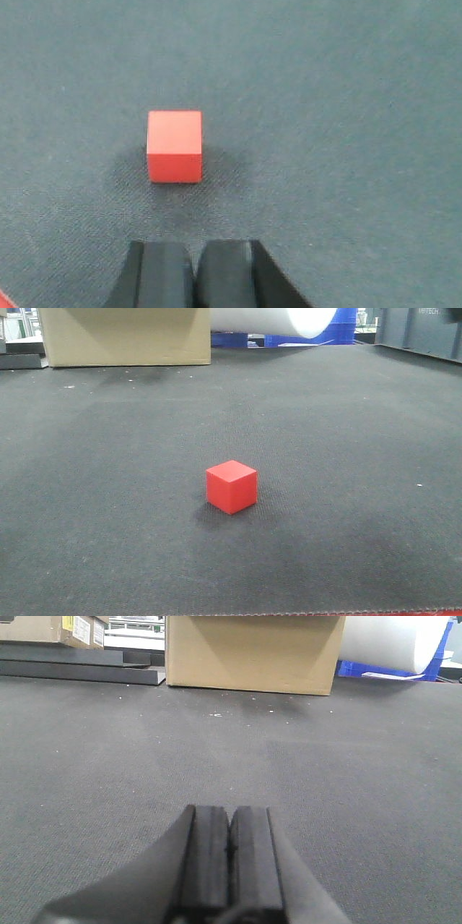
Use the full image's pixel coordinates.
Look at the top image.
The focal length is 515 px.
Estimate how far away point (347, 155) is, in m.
0.362
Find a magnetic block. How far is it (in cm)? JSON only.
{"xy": [174, 144], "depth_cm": 32.6}
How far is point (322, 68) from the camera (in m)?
0.414
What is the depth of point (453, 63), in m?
0.418
